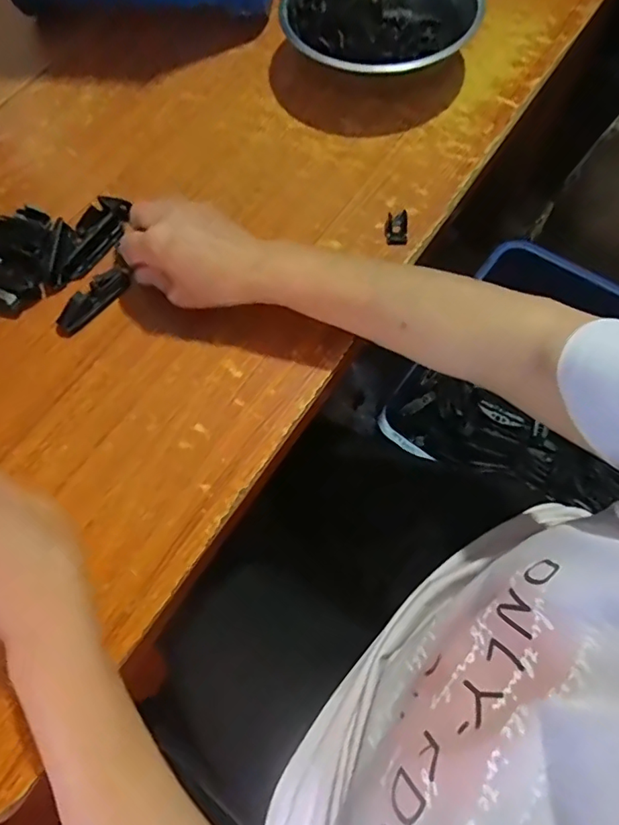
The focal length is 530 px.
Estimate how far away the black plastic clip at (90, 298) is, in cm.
46.4
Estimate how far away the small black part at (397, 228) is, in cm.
48.5
